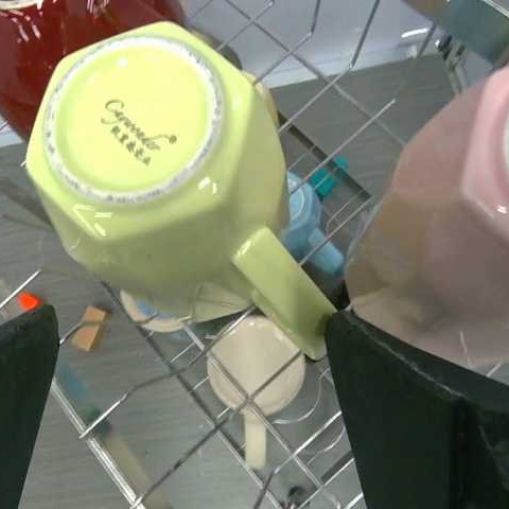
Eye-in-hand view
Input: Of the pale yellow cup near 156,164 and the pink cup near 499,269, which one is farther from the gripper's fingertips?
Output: The pink cup.
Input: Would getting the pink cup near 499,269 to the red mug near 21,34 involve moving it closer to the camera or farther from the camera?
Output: Farther.
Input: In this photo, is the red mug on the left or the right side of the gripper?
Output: Left.
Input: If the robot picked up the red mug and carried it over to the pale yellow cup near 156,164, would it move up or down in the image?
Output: Down.
